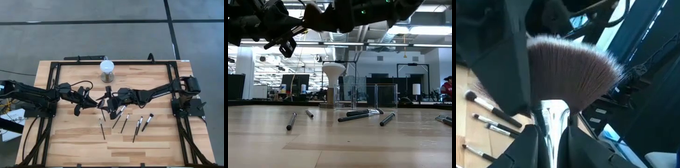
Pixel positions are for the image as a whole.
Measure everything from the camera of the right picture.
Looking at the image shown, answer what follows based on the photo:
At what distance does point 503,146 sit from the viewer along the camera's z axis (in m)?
0.374

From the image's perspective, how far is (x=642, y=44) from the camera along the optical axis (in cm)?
278.3

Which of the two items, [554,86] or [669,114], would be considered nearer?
[554,86]

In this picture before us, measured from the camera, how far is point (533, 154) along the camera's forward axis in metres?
0.074

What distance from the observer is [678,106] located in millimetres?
2187

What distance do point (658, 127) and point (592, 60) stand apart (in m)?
2.386

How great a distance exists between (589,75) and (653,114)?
2431 millimetres

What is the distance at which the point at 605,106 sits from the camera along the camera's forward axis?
82.6cm

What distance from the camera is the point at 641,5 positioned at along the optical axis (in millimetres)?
2968

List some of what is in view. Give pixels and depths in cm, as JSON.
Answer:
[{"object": "fan-headed brush", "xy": [576, 68], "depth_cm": 10.6}]

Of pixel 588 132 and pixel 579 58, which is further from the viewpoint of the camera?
pixel 588 132

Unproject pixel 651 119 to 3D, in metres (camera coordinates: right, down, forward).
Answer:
(0.828, 0.357, 2.368)

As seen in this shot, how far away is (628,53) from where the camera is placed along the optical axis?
292.0cm

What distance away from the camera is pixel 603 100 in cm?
81.0

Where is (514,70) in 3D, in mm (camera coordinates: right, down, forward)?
(-24, -6, 97)

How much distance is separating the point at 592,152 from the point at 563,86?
3.8 cm

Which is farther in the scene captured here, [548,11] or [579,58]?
[548,11]

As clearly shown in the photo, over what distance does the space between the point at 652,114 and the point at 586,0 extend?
239.2 centimetres
